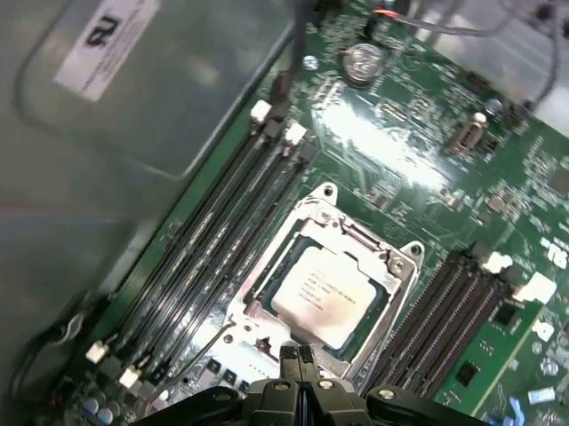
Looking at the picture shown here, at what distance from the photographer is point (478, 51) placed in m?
0.200

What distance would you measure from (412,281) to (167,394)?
0.139 metres

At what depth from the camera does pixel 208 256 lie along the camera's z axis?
184mm

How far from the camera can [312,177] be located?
0.613 ft

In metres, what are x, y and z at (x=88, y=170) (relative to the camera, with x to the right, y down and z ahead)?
(-0.060, -0.014, 0.107)

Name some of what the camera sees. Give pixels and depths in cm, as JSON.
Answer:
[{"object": "pale silvery-tan cpu", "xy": [324, 287], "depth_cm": 17.7}, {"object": "silvery cpu cover", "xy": [357, 236], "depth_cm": 18.0}]

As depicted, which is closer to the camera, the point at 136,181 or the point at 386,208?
the point at 136,181

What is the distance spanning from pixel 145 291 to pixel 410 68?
185 mm

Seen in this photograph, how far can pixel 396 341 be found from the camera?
0.596 ft

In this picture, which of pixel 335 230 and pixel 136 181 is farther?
pixel 335 230

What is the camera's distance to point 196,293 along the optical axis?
18.5cm

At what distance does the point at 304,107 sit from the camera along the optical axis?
7.42 inches

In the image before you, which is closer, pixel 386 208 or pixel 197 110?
pixel 197 110

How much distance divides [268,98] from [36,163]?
116 millimetres

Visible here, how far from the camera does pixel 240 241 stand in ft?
0.605

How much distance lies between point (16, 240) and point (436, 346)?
184mm

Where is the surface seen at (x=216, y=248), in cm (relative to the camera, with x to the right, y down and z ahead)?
(-3.6, 1.7, 18.4)

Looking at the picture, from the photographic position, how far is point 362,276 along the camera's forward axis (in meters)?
0.178
